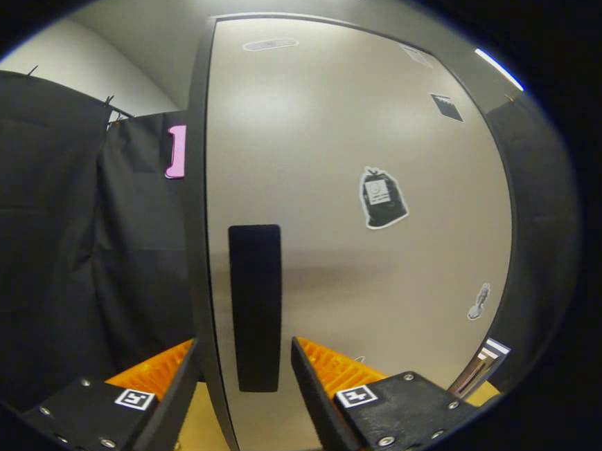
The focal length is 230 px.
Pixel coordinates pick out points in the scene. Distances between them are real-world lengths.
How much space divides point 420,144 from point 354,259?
139 millimetres

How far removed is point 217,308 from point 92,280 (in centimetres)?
92.1

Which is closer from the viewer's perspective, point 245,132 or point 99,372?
point 245,132

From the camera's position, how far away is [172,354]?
95mm

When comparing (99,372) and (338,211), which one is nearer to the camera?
(338,211)

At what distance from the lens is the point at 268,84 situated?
16.2cm

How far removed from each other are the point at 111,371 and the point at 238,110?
1165 mm

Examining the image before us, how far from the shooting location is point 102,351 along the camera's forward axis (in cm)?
52.8

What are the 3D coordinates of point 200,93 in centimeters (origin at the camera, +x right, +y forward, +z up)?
(-7.8, 15.4, 13.8)

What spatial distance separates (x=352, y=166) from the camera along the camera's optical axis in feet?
0.556

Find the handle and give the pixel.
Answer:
(254, 307)

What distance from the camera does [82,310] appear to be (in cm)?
52.5

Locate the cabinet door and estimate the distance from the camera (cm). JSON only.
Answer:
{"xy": [355, 194], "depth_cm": 17.0}

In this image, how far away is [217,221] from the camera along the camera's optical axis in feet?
0.513

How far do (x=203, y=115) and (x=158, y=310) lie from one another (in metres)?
0.813

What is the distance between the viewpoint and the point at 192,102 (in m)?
0.153

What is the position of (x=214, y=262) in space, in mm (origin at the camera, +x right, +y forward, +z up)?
(-63, 156, -31)

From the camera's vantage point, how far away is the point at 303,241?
16.4cm

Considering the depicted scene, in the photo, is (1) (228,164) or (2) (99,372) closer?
(1) (228,164)
